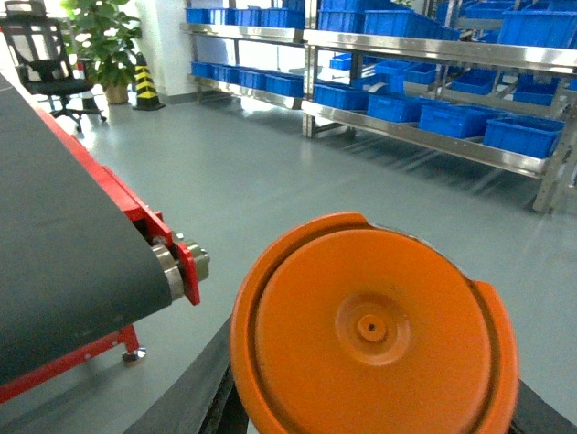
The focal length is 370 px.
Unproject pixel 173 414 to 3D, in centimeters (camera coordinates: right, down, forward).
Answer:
(-2.0, 3.4, 6.3)

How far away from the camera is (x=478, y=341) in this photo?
6.5 cm

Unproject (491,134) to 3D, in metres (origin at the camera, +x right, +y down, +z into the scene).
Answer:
(1.230, -0.502, 2.206)

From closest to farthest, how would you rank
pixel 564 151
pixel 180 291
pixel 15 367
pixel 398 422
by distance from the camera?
pixel 398 422 → pixel 15 367 → pixel 180 291 → pixel 564 151

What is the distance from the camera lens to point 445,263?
0.068 metres

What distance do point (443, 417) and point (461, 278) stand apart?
0.025 m

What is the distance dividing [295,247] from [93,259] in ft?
1.611

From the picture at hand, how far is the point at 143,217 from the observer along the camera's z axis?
60.8cm

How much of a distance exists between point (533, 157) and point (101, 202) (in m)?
2.250

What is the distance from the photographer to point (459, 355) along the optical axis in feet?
0.211

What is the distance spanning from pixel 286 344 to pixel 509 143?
2501 mm

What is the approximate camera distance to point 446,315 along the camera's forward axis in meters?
0.066

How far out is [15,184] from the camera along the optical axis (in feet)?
2.264

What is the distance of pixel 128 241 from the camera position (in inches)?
20.63

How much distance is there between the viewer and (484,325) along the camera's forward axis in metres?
0.066

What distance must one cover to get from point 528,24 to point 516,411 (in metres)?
2.405

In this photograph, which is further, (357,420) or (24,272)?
(24,272)

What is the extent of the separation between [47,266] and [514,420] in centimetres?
53.4

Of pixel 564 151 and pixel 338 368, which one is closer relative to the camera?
pixel 338 368

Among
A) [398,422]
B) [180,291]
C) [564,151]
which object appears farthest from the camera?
[564,151]

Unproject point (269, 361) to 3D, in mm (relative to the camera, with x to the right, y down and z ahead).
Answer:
(-3, 25, 64)

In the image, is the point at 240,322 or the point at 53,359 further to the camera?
the point at 53,359

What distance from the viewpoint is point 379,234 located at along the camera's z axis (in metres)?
0.068
